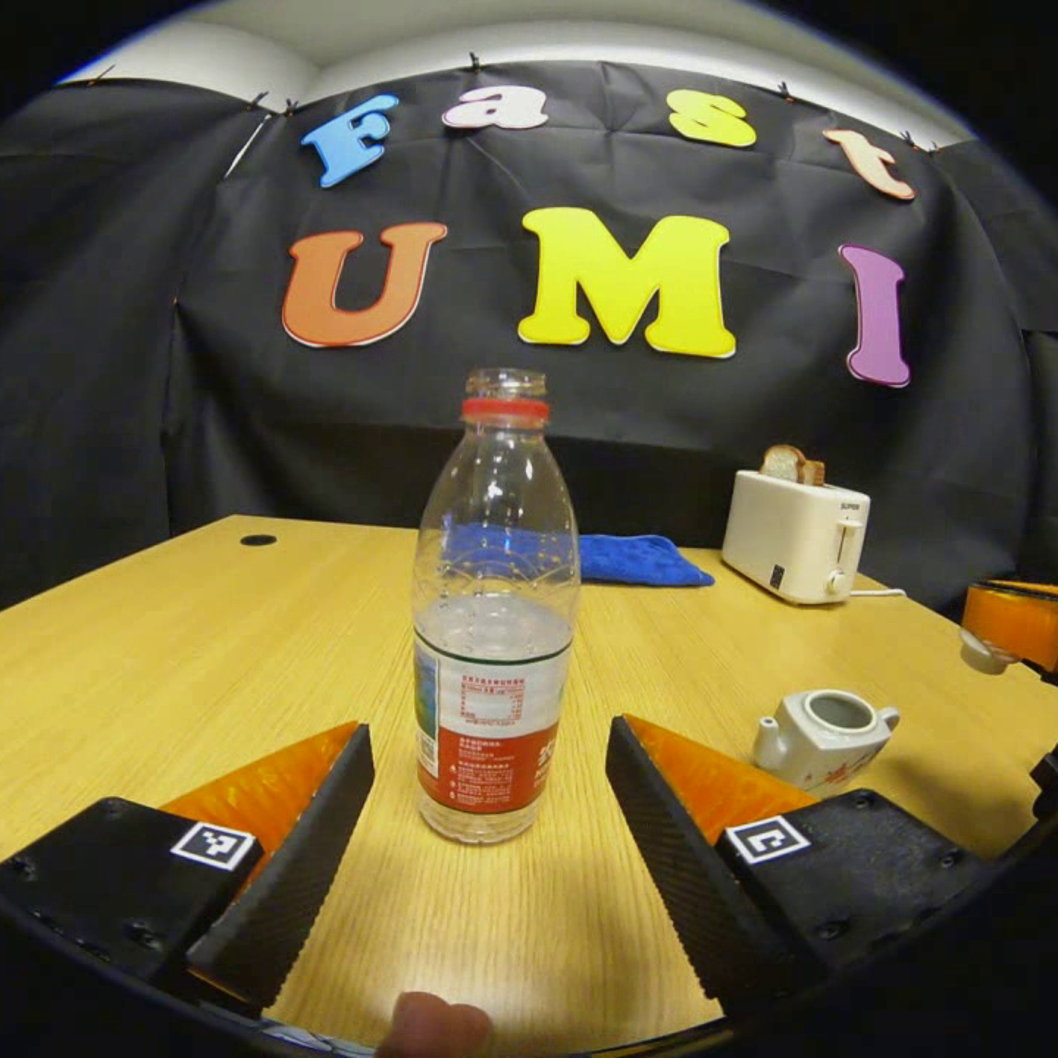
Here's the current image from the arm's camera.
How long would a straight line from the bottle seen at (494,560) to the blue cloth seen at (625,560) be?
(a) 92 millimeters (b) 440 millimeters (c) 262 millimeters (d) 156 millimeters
(b)
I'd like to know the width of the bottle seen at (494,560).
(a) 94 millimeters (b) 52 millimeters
(b)
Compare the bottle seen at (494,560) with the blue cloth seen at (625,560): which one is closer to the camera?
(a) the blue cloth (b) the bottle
(b)
